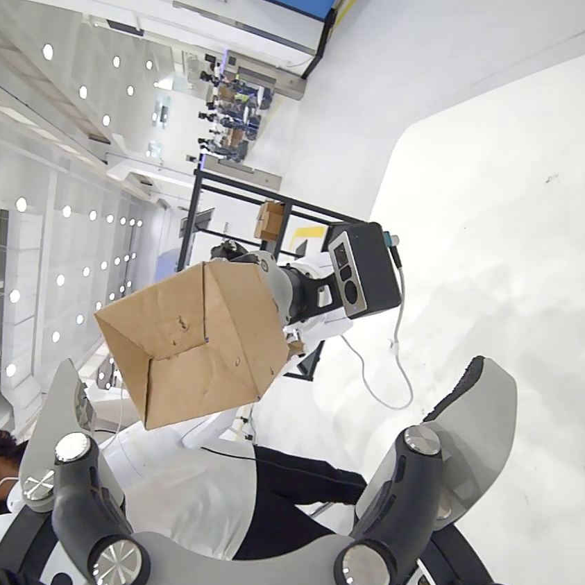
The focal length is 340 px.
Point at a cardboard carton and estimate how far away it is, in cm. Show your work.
Pixel: (196, 343)
Edge pixels: (170, 277), (228, 408)
Size in pixels = √((228 - 170)² + (408 - 277)²) = 143 px
Real size ≈ 8.0 cm
Depth = focal length × real size / size in pixels = 340 × 8.0 / 143 = 19.0 cm
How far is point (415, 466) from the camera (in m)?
0.08
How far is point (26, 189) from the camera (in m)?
4.15
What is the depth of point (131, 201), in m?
6.00
